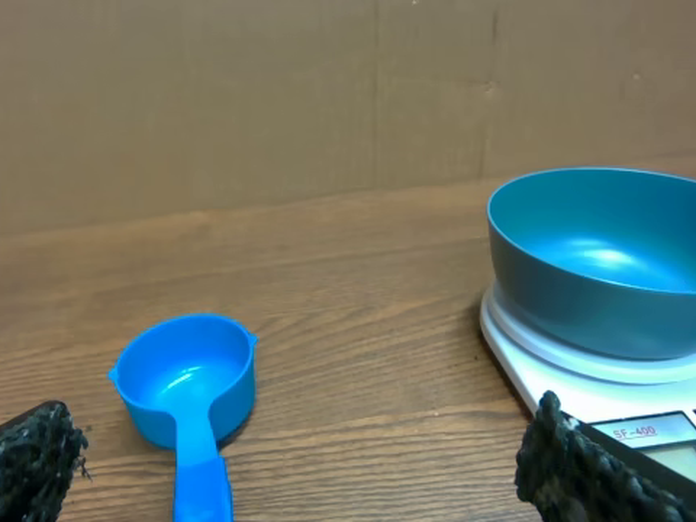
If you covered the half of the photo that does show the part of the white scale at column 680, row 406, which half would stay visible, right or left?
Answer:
left
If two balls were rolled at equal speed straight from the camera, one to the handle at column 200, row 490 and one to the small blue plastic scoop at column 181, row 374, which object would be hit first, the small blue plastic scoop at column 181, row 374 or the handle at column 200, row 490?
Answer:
the handle
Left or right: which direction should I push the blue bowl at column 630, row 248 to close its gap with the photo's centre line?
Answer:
left
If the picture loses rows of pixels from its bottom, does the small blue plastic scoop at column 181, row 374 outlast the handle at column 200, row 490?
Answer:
yes
